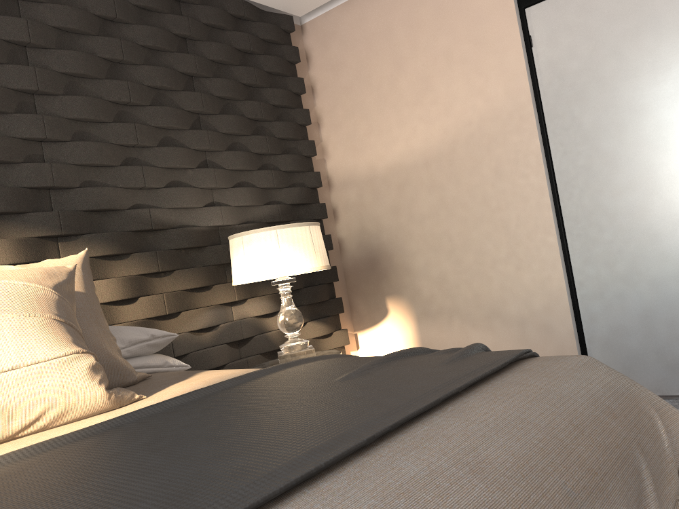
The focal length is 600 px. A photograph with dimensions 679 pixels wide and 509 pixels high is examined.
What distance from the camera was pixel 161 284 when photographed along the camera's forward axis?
2901mm

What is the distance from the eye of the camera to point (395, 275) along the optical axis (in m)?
3.65

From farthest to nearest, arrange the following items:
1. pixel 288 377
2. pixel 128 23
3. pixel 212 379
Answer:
1. pixel 128 23
2. pixel 212 379
3. pixel 288 377

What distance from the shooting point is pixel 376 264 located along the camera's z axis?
12.3ft

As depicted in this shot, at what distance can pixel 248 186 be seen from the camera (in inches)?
133

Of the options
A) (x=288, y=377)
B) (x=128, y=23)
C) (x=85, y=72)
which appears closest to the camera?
(x=288, y=377)

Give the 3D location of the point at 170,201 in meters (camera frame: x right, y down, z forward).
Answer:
(-0.80, -0.26, 2.97)

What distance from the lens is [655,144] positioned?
2630 mm

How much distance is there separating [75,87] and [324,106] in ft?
5.22

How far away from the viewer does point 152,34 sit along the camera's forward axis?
3015 mm

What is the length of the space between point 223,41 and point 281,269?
1489 mm

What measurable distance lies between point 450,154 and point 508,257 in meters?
0.67

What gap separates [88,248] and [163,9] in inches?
51.0

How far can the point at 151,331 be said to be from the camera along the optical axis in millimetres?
2284

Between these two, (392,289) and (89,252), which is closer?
(89,252)

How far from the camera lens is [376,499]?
722 millimetres

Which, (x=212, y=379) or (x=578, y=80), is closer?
(x=212, y=379)

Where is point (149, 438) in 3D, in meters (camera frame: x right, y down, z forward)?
(-0.32, 0.31, 1.05)

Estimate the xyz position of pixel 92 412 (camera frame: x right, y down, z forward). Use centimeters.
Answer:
(-57, 37, 147)

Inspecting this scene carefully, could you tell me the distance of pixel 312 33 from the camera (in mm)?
3920

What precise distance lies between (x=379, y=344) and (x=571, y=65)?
1988 mm

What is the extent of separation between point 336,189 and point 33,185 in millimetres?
1832

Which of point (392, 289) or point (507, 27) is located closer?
point (507, 27)
